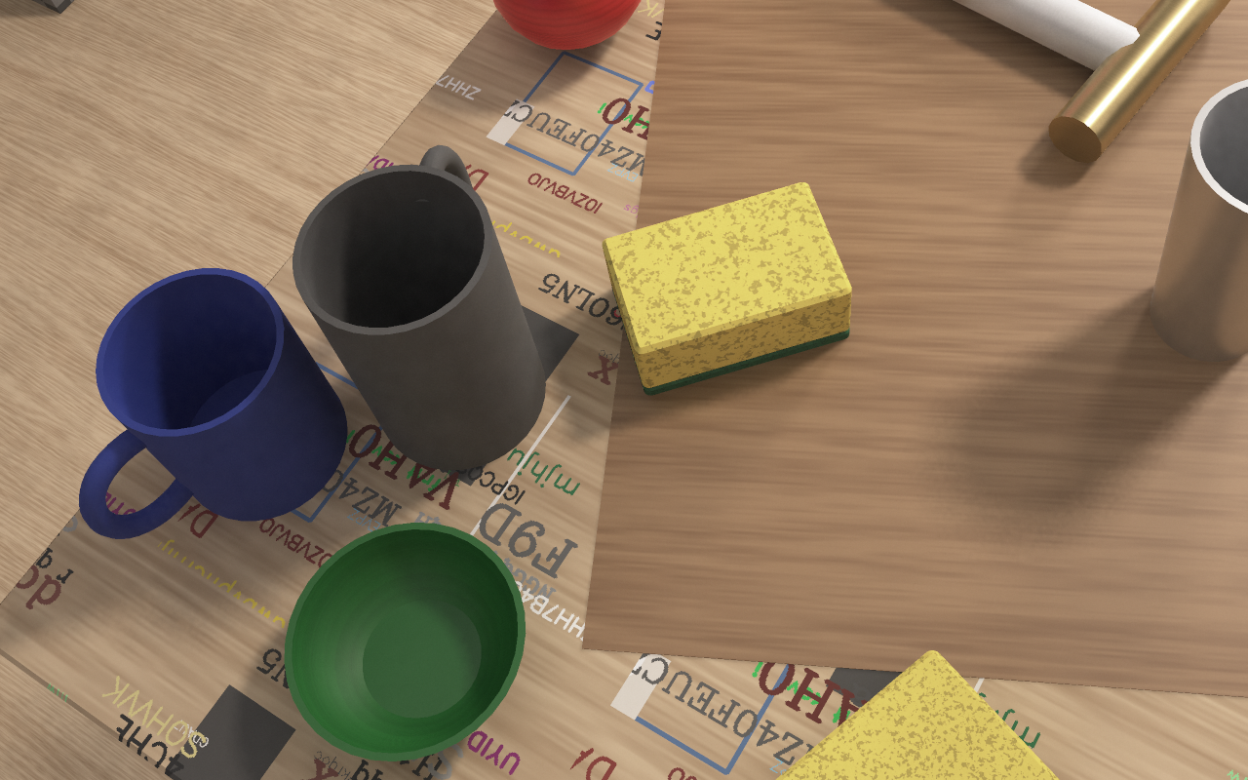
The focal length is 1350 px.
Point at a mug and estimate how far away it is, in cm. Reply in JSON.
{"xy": [195, 379], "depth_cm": 59.5}
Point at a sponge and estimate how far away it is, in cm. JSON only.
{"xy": [728, 288], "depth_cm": 56.1}
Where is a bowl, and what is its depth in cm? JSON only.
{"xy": [405, 642], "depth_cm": 54.3}
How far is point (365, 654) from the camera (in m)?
0.542
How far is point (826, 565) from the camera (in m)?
0.541
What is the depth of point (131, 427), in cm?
51.3
